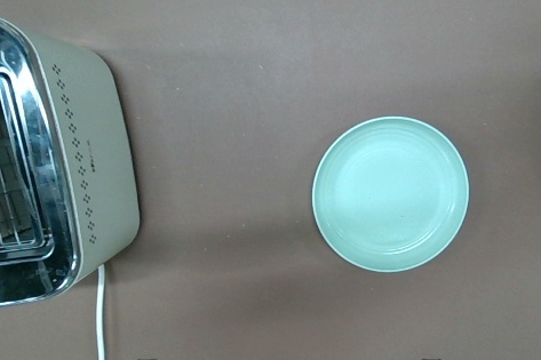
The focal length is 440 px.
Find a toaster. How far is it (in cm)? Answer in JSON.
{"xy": [39, 136], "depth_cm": 36.9}
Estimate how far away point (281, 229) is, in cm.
58.1
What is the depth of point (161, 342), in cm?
59.9
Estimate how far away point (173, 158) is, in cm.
55.8
